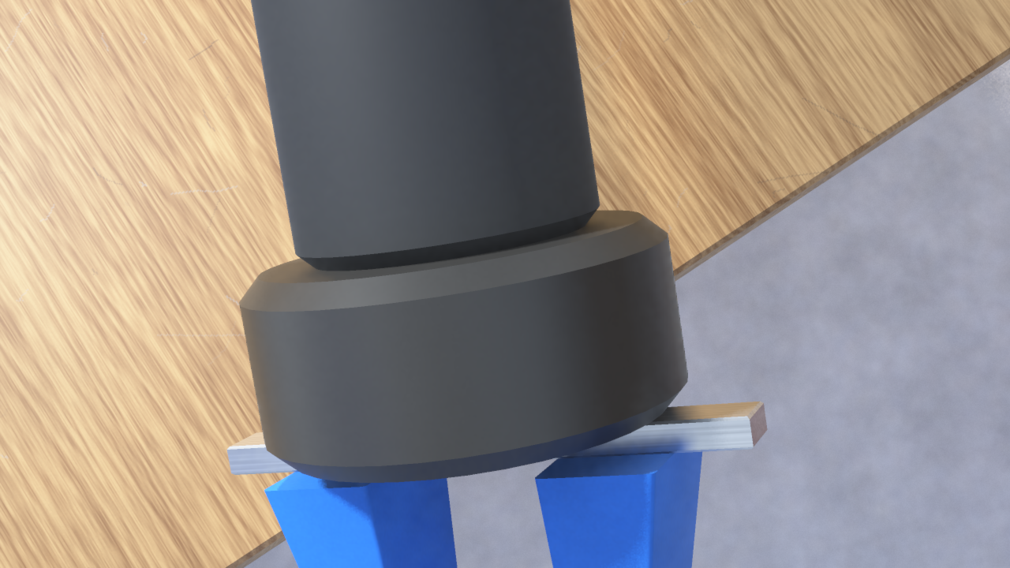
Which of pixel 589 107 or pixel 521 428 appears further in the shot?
pixel 589 107

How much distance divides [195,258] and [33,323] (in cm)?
6.7

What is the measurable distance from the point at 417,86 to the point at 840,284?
111.2 centimetres

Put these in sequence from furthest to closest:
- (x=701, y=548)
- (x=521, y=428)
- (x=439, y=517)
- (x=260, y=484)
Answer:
(x=701, y=548)
(x=260, y=484)
(x=439, y=517)
(x=521, y=428)

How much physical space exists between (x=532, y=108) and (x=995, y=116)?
3.839ft

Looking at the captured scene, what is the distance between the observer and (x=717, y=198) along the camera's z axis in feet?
1.938

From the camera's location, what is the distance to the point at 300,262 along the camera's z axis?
29.5 centimetres

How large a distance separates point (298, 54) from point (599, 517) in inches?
3.77

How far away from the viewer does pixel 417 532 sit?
298 mm

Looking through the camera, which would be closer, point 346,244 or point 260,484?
point 346,244

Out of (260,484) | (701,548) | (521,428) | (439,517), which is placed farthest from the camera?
(701,548)

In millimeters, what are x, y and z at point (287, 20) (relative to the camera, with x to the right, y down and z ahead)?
(-37, -45, 259)

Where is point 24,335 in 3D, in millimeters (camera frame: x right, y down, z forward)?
(-187, 20, 585)

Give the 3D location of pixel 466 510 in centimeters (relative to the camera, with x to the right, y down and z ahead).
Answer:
(-3.3, 19.5, 129.4)

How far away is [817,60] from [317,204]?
1.237 ft

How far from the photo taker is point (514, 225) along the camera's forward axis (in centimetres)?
25.8

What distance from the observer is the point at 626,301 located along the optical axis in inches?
10.17

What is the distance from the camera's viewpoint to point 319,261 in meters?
0.269

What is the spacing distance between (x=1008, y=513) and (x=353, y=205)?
1.146 metres

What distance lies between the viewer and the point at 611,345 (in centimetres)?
25.6

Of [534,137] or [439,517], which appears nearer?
[534,137]

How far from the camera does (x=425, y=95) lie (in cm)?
25.3

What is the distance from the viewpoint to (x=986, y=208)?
1329mm
